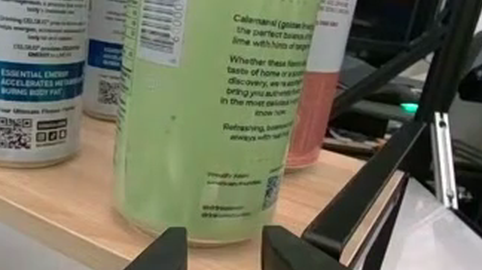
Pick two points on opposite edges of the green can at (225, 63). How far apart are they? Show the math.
Real span ≈ 5.9 cm
Opposite edges: (124, 48), (302, 75)
Apparent span = √((302 − 124)² + (75 − 48)²) = 180 px
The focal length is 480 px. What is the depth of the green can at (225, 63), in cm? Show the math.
Depth = focal length × real span / apparent span = 480 × 5.9 / 180 = 15.7 cm
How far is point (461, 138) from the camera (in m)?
1.351
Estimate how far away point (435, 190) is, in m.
0.705
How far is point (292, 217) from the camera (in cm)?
21.7
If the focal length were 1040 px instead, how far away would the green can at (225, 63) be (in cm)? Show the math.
Depth = focal length × real span / apparent span = 1040 × 5.9 / 180 = 34.1 cm
